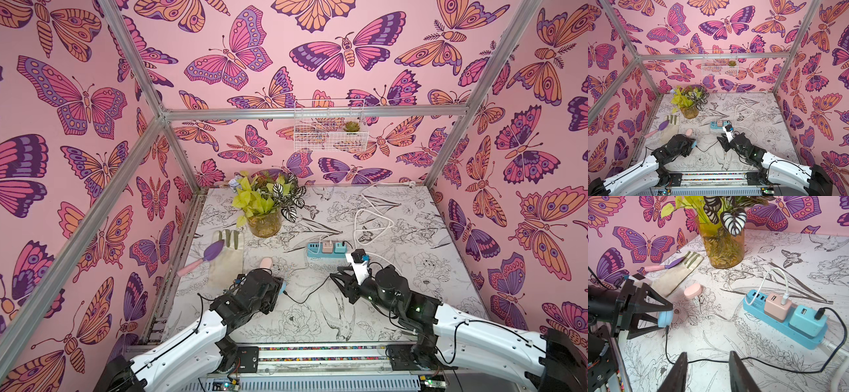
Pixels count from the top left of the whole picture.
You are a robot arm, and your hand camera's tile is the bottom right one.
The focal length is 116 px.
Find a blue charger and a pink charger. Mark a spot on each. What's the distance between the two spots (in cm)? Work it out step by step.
Blue charger: at (804, 322), depth ≈ 19.3 cm
Pink charger: at (777, 307), depth ≈ 21.9 cm
Offset across the image ≈ 3.7 cm
Depth offset = 21.9 − 19.3 = 2.6 cm
Straight-line distance = √(offset across the image² + depth offset²) = √(3.7² + 2.6²) = 4.5 cm
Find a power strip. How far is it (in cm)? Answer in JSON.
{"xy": [777, 327], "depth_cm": 25.2}
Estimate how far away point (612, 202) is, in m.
0.48
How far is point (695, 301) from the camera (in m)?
0.38
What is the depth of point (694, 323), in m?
0.33
